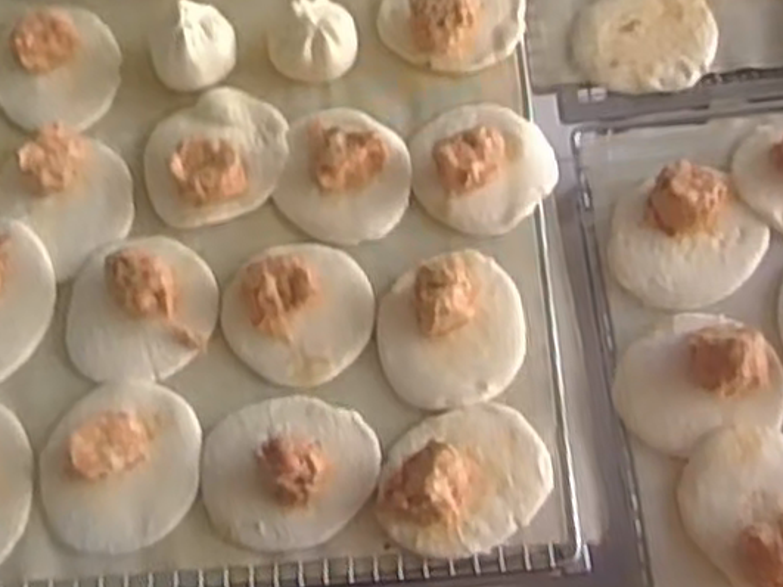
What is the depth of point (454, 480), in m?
0.55
